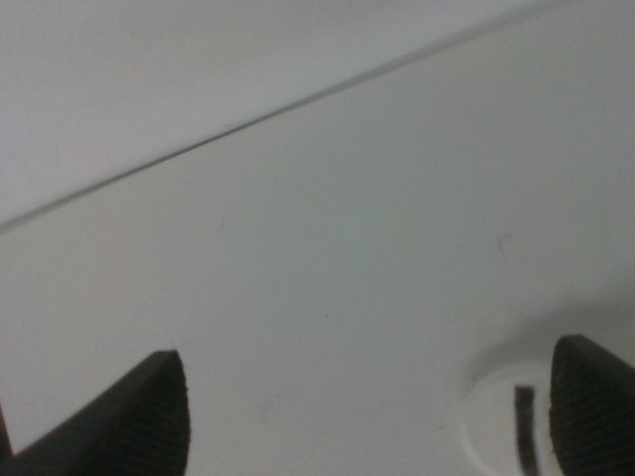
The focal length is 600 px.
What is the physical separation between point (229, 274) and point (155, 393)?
9.80 inches

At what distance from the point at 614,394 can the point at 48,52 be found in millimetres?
255

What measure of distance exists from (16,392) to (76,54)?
20.9cm

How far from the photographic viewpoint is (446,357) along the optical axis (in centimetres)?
30.4

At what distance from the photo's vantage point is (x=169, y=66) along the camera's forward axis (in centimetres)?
29.6

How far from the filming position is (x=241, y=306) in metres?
0.342

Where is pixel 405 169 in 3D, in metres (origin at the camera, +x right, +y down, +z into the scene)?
(0.050, -0.039, 0.335)

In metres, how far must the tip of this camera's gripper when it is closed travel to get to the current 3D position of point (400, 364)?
0.198

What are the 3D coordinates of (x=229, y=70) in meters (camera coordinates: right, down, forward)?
(-0.045, -0.087, 0.315)

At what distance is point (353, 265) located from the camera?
1.083 ft

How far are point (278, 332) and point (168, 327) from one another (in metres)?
0.066

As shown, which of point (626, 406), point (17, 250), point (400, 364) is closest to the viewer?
point (626, 406)

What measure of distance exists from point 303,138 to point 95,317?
162mm

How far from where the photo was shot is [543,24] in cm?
33.4

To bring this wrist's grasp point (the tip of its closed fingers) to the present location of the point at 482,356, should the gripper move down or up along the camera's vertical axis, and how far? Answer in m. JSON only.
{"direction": "down", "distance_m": 0.031}

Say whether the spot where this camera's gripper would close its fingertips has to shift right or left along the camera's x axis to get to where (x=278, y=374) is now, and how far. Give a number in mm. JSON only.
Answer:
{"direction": "left", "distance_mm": 33}

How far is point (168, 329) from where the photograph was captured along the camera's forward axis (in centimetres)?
35.1

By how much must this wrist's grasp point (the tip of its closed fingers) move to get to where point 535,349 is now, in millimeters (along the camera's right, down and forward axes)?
(97, 27, 175)

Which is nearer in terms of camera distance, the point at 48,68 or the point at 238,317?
the point at 48,68

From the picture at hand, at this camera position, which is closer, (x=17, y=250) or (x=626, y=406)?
(x=626, y=406)

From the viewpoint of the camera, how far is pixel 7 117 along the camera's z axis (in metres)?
0.291

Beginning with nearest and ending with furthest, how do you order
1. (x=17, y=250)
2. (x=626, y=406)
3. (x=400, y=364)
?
(x=626, y=406) < (x=400, y=364) < (x=17, y=250)

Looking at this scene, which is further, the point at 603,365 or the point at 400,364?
the point at 400,364

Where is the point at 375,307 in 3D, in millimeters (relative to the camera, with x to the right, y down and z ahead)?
(31, 38, 321)

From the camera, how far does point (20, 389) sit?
0.366m

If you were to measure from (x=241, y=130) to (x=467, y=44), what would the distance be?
5.64 inches

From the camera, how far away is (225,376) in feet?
1.098
